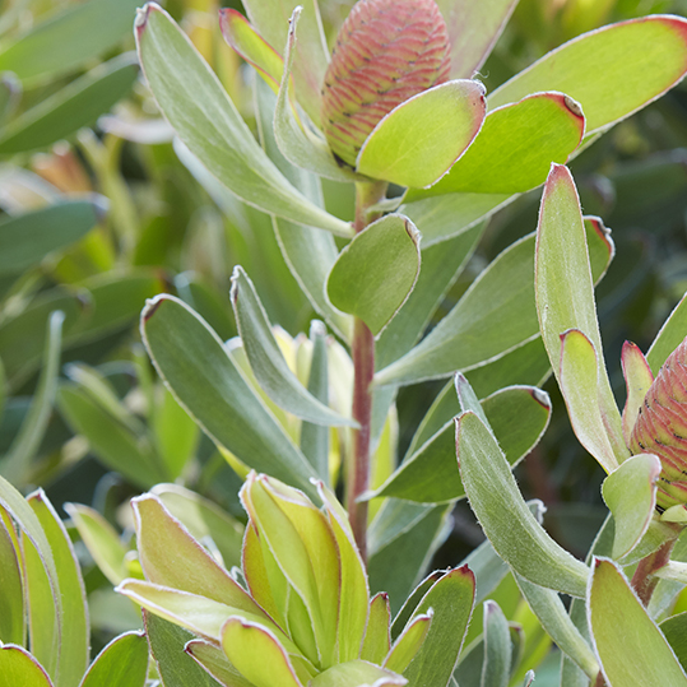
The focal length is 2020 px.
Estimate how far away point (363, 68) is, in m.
0.468
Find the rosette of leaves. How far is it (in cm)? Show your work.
Location: (413, 74)
Edge pixels: (143, 47), (674, 79)
Apparent span = √((674 - 143)² + (79 - 47)²) = 532 px
Physical span ≈ 12.8 cm
Depth = focal length · physical span / apparent span = 2020 · 12.8 / 532 = 48.6 cm
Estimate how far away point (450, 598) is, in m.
0.448
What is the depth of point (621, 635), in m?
0.418
